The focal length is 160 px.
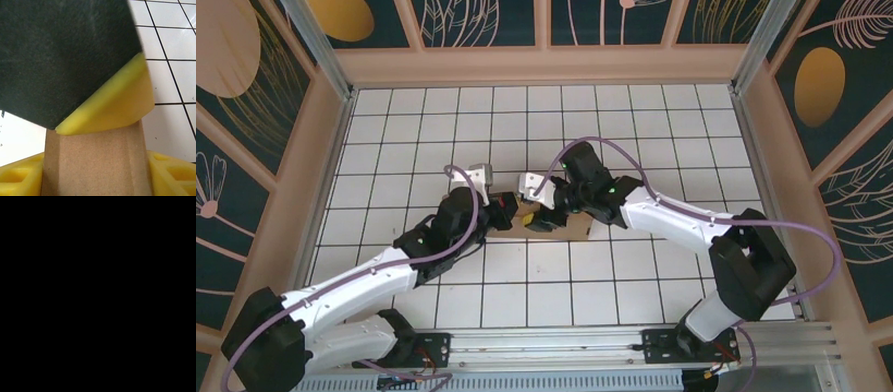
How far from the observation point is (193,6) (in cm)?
44.5

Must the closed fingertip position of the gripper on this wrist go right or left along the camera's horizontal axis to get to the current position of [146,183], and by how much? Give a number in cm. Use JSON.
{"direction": "right", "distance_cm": 2.1}

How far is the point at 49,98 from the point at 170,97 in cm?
28.8

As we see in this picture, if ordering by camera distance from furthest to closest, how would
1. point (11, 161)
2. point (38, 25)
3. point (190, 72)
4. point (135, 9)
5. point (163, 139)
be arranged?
point (135, 9), point (190, 72), point (163, 139), point (11, 161), point (38, 25)

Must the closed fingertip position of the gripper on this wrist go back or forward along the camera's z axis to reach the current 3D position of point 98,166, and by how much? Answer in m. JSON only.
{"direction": "back", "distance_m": 0.023}

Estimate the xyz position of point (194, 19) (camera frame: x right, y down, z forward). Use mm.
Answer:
(247, -200, 417)

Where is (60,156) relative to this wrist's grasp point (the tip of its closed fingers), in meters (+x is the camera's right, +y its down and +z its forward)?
(-0.017, -0.009, -0.022)

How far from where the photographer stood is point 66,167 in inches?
2.71

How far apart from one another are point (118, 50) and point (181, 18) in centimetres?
46.4

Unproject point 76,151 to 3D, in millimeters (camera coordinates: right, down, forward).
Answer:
(-10, 24, 72)

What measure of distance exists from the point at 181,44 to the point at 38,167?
0.392 meters

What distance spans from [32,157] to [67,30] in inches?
2.71

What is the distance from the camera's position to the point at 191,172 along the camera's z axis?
2.69 inches

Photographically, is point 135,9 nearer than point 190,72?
No

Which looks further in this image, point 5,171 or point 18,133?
point 18,133

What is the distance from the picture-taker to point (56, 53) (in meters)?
0.039

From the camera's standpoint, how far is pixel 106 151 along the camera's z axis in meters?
0.072

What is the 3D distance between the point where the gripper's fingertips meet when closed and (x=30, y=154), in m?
0.158

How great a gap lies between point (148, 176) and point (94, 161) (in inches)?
0.94

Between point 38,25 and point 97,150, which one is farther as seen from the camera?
point 97,150

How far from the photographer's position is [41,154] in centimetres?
8.4

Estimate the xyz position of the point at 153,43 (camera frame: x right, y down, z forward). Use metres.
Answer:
(0.120, -0.117, 0.353)

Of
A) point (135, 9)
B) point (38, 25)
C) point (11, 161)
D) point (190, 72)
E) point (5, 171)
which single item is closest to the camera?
point (38, 25)

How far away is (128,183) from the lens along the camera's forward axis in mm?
67

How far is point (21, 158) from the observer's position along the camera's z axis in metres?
0.211

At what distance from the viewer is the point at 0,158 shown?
0.206 meters

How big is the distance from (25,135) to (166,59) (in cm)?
30.0
